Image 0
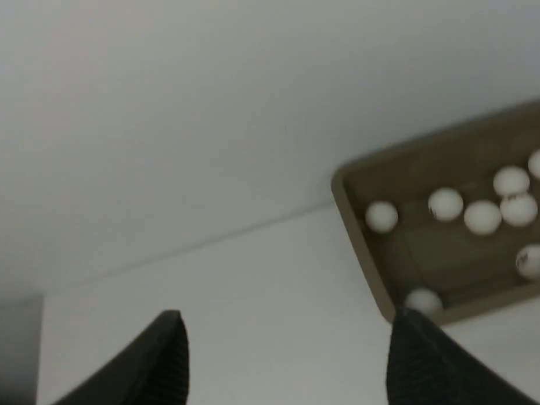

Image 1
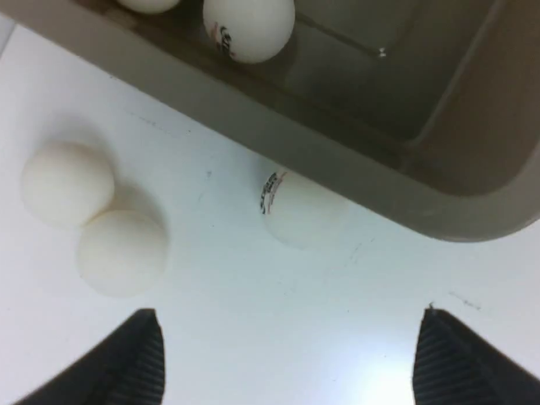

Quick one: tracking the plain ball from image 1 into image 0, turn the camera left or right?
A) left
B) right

B

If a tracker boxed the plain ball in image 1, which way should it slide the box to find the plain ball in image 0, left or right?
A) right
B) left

A

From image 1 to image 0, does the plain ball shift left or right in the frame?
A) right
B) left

A

